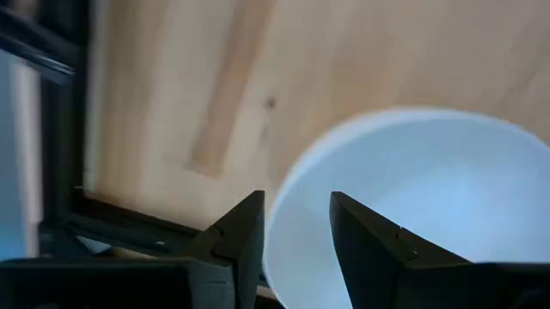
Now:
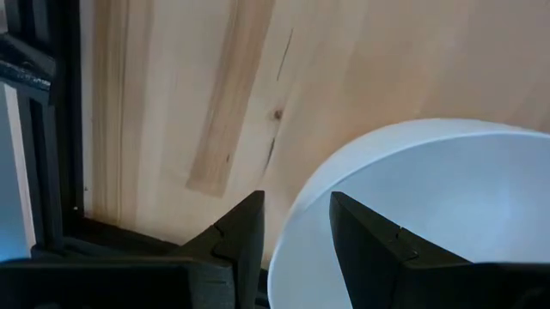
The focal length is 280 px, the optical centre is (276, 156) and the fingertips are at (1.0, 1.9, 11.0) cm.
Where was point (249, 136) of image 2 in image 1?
[245, 122]
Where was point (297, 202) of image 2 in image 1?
[287, 182]
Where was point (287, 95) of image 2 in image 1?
[278, 88]
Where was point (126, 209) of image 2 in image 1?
[127, 189]
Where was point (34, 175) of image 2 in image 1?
[45, 155]
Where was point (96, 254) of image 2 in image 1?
[99, 230]
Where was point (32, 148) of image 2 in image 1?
[45, 128]
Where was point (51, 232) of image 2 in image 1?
[57, 209]
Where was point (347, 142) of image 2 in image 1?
[331, 127]
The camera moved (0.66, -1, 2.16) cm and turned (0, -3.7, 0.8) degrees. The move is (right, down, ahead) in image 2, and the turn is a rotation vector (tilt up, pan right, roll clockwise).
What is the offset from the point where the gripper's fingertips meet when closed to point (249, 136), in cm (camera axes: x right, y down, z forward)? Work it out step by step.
In image 1: (245, 122)
Lens distortion: small
Corrected for the turn = (245, 122) rotated by (0, 3.7, -0.8) degrees = (263, 122)
Disparity in x = 263 - 249 = 14 px
Pixels from centre = 263 - 276 = -13 px
Depth = (focal length * move right - pixels from centre * move ahead) / disparity = (280 * 0.66 - (-13) * 2.16) / 14 = (184.8 - (-28.08)) / 14 = 212.88 / 14 = 15.2 cm
Right of the camera = (x - centre x) * depth / focal length = (249 - 276) * 15.2 / 280 = -1.5 cm
Down from the camera = (y - centre y) * depth / focal length = (136 - 156) * 15.2 / 280 = -1.1 cm
From the fingertips = (right, down, depth) - fingertips = (-1.5, -1.1, 15.2) - (1.0, 1.9, 11.0) = (-2.5, -3.0, 4.2) cm
Between the fingers? no
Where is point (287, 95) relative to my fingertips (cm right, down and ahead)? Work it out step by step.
In image 1: (278, 88)
Lens distortion: small
Corrected for the turn = (278, 88) rotated by (0, 3.7, -0.8) degrees = (295, 88)
Disparity in x = 295 - 287 = 8 px, too small to triangulate
Depth by eye ≈ 14.3 cm
Right of the camera = (x - centre x) * depth / focal length = (287 - 276) * 14.3 / 280 = 0.6 cm
Down from the camera = (y - centre y) * depth / focal length = (95 - 156) * 14.3 / 280 = -3.1 cm
From the fingertips = (right, down, depth) - fingertips = (0.6, -3.1, 14.3) - (1.0, 1.9, 11.0) = (-0.4, -5.0, 3.3) cm
Between the fingers? no
